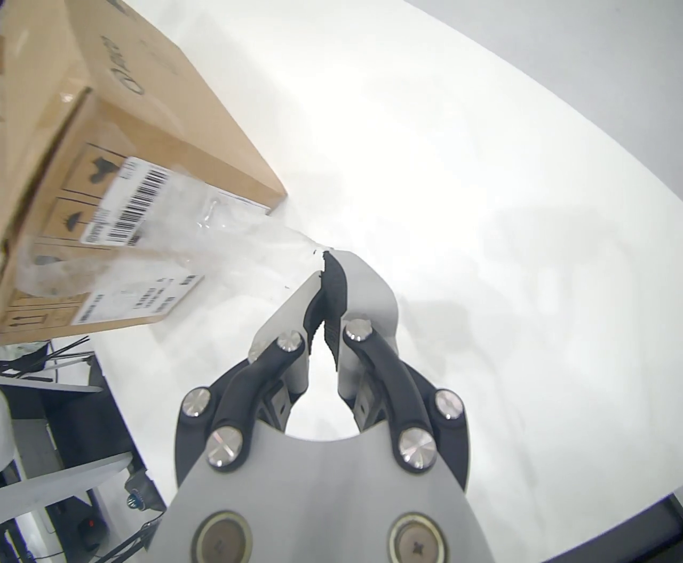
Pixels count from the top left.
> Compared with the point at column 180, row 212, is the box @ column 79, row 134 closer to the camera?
yes
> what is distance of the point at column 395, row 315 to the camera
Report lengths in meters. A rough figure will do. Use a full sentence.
Looking through the camera, the point at column 395, row 315 is about 0.10 m away.
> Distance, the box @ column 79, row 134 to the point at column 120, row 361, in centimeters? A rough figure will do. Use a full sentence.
Measured in 3D, the distance from the box @ column 79, row 134 to the point at column 120, row 361 is 36 cm.
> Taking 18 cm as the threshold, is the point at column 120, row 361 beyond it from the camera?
yes
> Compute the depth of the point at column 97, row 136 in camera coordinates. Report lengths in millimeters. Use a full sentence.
The point at column 97, row 136 sits 115 mm from the camera.
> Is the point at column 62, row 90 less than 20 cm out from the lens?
yes
